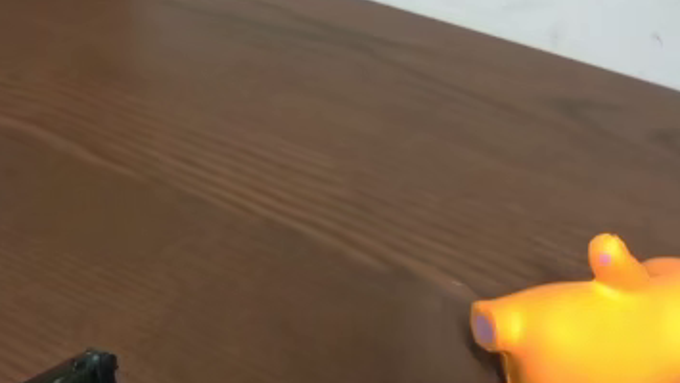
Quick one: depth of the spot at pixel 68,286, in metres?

0.320 m.

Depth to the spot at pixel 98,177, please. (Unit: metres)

That's 0.385 m.

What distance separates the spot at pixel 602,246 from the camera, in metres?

About 0.242 m.

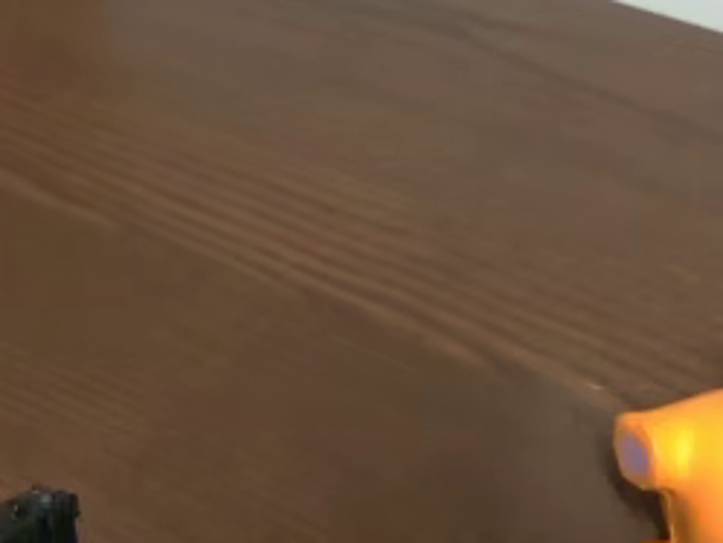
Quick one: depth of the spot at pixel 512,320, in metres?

0.362 m.

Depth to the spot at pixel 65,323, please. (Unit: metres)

That's 0.352 m.

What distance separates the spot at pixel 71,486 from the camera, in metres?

About 0.300 m.

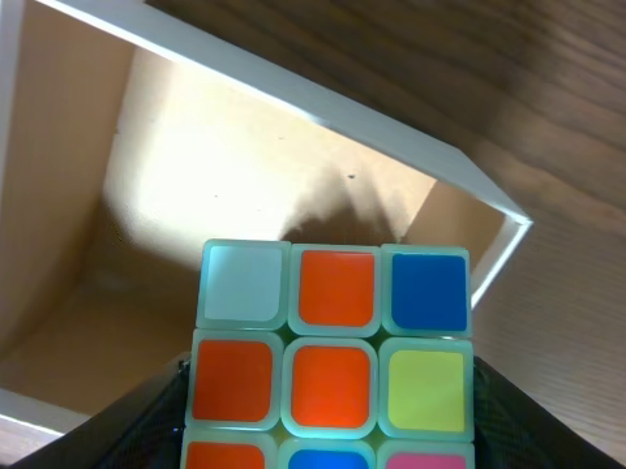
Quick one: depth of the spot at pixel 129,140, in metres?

0.243 m.

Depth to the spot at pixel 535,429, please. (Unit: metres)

That's 0.061 m.

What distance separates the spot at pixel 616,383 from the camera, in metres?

About 0.302 m.

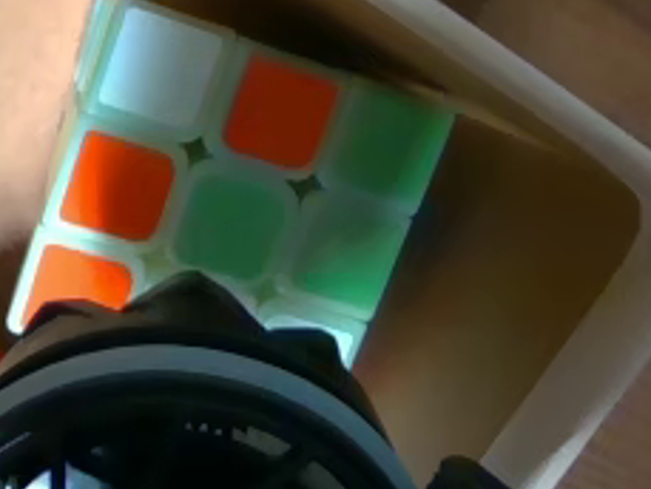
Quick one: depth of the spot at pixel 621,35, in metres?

0.217 m.

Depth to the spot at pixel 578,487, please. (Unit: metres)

That's 0.249 m.

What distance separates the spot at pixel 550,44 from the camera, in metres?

About 0.213 m.

